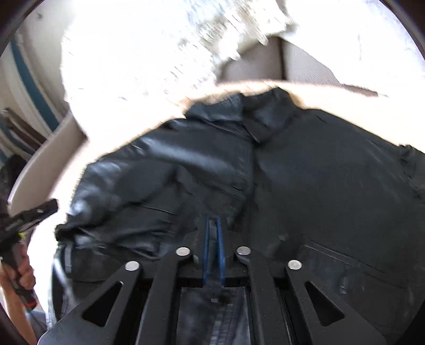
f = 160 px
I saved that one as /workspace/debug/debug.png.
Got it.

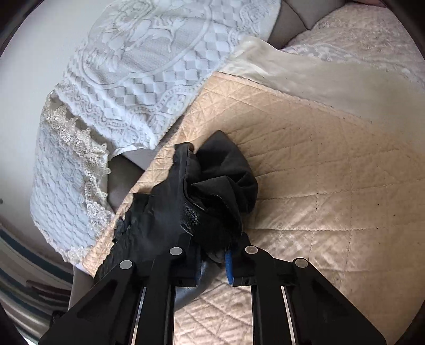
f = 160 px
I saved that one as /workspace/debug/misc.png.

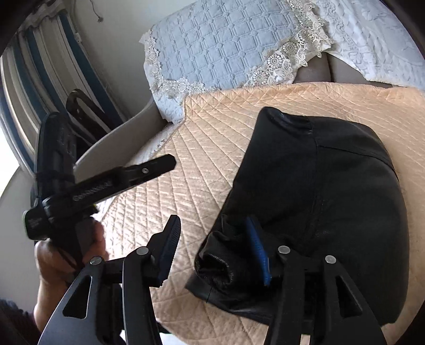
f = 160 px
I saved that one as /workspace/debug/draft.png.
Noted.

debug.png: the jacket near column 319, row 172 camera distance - 16.7 cm
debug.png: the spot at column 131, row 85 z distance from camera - 35.0 cm
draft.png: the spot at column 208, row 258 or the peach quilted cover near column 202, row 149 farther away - the peach quilted cover near column 202, row 149
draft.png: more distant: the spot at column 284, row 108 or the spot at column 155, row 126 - the spot at column 155, row 126
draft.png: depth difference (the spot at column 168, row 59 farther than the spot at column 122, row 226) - 25.9 cm
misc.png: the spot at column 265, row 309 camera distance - 4.3 cm
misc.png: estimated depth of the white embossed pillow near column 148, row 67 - 29.7 cm
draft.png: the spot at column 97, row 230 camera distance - 13.0 cm
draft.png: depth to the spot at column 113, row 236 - 26.4 cm
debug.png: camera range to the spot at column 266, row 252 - 13.6 cm
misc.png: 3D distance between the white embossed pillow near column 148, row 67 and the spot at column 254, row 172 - 34.0 cm
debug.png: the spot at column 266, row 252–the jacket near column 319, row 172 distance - 11.4 cm
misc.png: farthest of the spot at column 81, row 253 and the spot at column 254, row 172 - the spot at column 81, row 253
